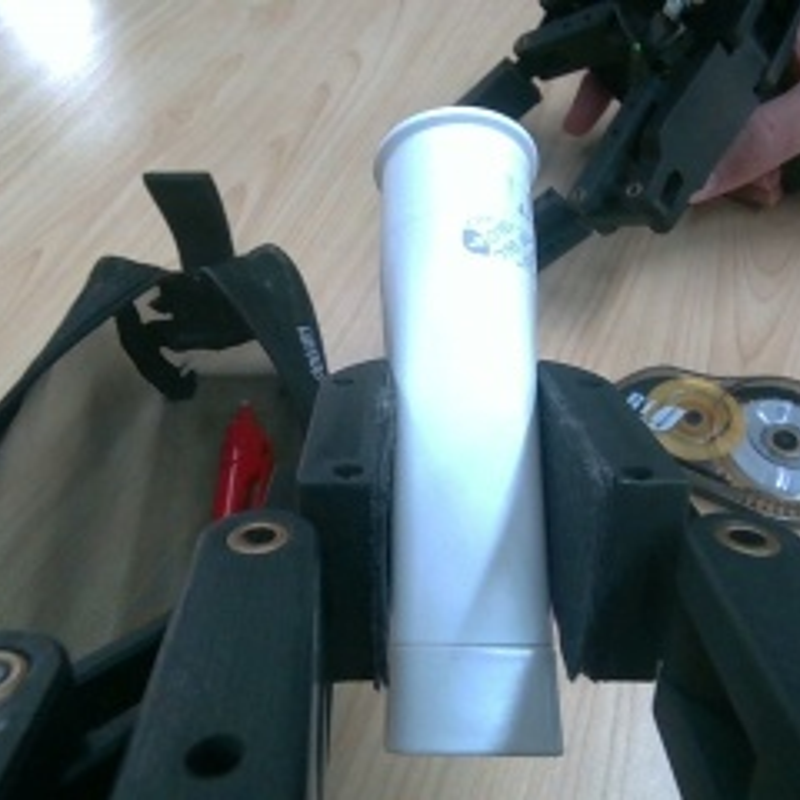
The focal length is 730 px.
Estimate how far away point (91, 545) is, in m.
0.231
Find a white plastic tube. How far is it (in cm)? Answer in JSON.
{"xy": [461, 415], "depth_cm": 9.4}
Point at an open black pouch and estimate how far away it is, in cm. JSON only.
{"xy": [71, 485], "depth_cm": 24.4}
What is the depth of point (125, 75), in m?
0.386
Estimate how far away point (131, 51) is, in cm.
39.9
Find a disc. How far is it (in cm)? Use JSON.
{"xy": [755, 441], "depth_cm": 22.2}
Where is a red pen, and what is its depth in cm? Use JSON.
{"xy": [241, 465], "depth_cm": 23.1}
